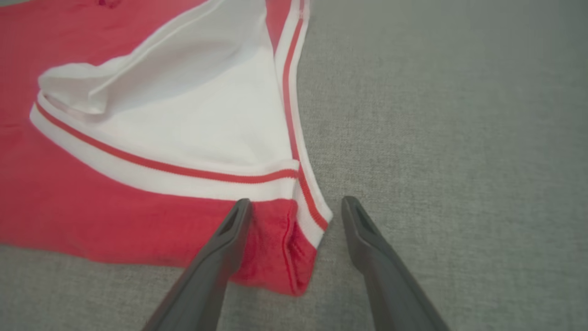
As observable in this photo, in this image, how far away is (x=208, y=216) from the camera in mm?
104

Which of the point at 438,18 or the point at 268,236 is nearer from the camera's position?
the point at 268,236

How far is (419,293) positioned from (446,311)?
0.124 feet

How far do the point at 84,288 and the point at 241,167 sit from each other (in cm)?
9.2

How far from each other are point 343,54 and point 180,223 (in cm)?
13.4

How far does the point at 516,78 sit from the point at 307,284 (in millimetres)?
164

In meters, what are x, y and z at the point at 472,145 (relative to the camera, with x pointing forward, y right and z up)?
(0.109, 0.088, 0.020)

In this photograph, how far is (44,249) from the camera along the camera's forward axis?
0.108 metres

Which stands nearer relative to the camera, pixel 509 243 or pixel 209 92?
pixel 509 243

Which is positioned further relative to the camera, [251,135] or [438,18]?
[438,18]

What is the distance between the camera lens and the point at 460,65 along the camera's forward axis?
0.131 m

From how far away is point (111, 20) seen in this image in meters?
0.177

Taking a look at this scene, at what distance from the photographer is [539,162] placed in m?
0.105

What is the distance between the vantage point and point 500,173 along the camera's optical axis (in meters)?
0.103

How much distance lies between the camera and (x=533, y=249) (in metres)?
0.090

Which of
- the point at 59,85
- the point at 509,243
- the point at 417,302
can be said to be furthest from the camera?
the point at 59,85

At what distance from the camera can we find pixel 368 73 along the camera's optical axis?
0.432 ft

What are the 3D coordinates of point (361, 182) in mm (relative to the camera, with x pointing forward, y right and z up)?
(105, 31, 1)

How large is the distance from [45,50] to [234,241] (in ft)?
0.760

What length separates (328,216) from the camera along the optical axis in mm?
100

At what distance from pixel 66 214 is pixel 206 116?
8.3 cm

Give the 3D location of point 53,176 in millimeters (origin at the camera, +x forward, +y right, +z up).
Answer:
(114, -126, 5)

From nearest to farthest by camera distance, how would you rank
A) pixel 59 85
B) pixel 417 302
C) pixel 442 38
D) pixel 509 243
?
1. pixel 417 302
2. pixel 509 243
3. pixel 59 85
4. pixel 442 38
